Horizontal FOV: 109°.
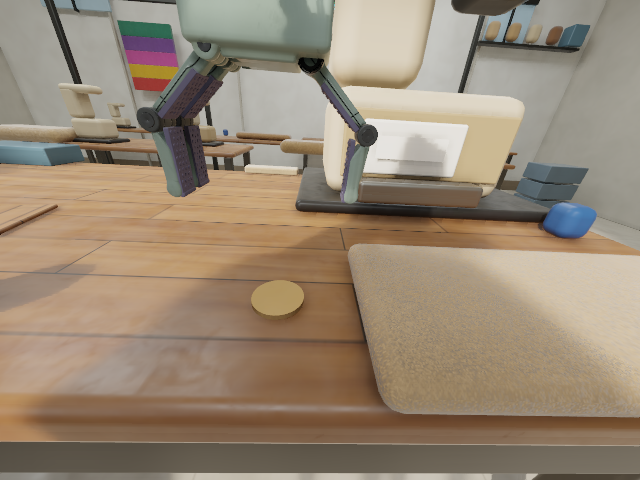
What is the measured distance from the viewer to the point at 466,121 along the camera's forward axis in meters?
0.47

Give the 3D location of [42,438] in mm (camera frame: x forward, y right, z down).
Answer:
(170, -206, 147)

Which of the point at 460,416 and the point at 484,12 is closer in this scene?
the point at 460,416

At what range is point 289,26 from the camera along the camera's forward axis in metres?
0.12

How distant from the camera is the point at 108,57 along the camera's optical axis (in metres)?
3.44

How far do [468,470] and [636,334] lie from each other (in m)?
0.21

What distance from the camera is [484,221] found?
54.4cm

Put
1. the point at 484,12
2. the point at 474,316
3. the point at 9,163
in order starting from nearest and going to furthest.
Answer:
1. the point at 474,316
2. the point at 484,12
3. the point at 9,163

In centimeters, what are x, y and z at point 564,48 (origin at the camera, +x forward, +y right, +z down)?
(331.6, 354.1, -277.3)

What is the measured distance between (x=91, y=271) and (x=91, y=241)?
101 millimetres

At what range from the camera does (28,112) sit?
12.210 ft

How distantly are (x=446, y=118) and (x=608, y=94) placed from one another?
4.94 metres

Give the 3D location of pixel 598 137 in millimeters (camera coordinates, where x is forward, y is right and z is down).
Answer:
(3263, 3969, -1461)

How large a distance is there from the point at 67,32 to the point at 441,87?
5631mm

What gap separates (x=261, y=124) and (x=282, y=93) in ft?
1.94

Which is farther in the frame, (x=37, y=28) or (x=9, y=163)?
(x=37, y=28)

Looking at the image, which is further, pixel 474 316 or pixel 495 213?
pixel 495 213

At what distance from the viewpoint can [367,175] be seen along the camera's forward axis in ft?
1.71

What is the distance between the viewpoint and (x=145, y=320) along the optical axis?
0.23m

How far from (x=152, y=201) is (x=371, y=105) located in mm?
537

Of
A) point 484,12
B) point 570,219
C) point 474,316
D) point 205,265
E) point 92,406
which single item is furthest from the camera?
point 484,12

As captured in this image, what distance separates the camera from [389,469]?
240mm

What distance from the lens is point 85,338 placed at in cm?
20.9
